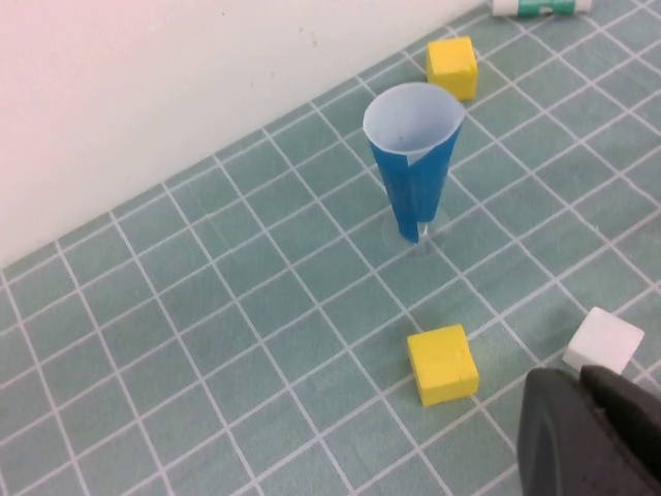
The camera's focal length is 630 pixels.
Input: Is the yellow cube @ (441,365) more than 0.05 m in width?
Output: no
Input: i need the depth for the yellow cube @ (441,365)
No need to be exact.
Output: about 0.40 m
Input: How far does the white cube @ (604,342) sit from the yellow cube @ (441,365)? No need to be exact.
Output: about 0.10 m
